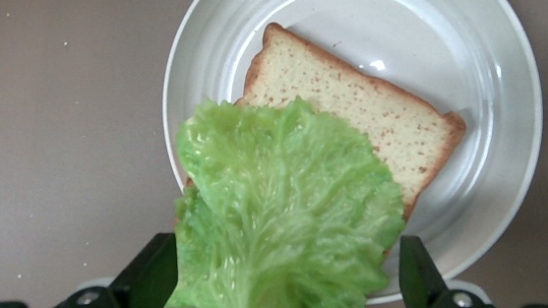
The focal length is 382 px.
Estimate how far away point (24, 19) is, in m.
0.289
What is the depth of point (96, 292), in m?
0.108
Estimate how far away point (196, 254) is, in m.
0.174
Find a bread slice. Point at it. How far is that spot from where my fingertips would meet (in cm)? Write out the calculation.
Where the fingertips would meet: pixel (292, 244), depth ≈ 16.4 cm
Bread slice: pixel (378, 114), depth ≈ 19.0 cm
Ahead = object depth − fingertip depth = 19.0 − 16.4 = 2.6 cm
Right of the fingertips ≈ 4.2 cm
Down from the fingertips ≈ -5.5 cm
Distance = √(ahead² + right² + down²) = √(2.6² + 4.2² + (-5.5)²) = 7.4 cm
